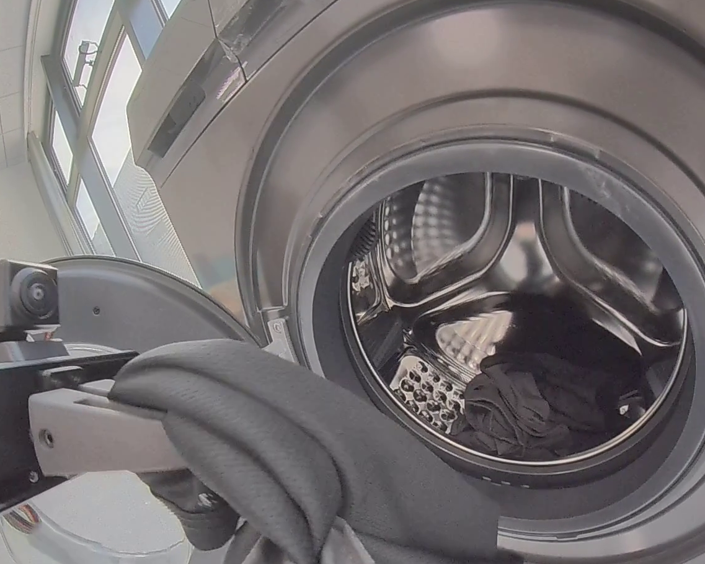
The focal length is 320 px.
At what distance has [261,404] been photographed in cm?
7.2

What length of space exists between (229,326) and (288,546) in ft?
0.88

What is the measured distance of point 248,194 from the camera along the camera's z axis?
0.854 feet

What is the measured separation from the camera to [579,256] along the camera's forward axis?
38.4 centimetres

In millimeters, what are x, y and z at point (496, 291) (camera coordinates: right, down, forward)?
(215, 10, 471)

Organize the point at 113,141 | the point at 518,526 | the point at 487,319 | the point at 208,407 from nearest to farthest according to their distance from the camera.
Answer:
the point at 208,407 < the point at 518,526 < the point at 487,319 < the point at 113,141

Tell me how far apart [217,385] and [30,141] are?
4.44 meters

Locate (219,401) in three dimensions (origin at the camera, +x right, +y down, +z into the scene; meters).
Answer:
(-0.034, 0.030, 0.074)

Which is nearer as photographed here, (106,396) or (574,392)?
(106,396)

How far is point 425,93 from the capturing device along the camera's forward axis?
163mm

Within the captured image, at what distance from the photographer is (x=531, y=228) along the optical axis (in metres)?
0.41

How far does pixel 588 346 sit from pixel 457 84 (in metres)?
0.41

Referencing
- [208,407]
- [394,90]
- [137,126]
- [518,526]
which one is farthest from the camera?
[137,126]

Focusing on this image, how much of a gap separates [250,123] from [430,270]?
38.0 cm

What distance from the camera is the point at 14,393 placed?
7.0 cm

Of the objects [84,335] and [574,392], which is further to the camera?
[574,392]

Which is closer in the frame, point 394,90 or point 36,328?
point 36,328

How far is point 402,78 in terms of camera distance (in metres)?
0.17

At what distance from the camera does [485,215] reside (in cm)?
44.4

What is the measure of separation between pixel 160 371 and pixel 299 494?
5.5cm

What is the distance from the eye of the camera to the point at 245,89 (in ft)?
0.70

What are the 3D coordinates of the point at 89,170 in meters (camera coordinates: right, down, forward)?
(-1.973, -0.968, 1.990)

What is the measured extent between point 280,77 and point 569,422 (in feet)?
1.40
